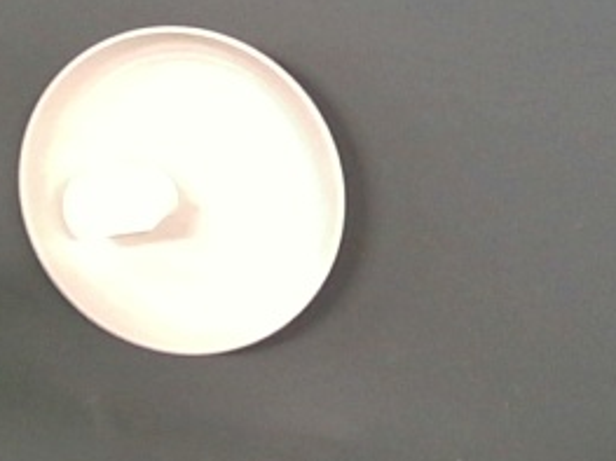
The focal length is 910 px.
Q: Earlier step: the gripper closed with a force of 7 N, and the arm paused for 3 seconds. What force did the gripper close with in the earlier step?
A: The gripper closed with a force of 7 N.
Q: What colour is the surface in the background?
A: The surface is dark grey.
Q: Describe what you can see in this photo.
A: A round, pale plate or shallow dish sits on a plain dark grey surface. A small white object rests inside it, left of its centre, and the light is so bright that its details are washed out. The rest of the surface is empty.
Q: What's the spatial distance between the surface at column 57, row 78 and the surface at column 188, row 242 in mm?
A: 126 mm
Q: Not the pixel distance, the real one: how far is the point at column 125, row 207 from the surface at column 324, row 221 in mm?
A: 114 mm
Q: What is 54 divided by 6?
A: Nine
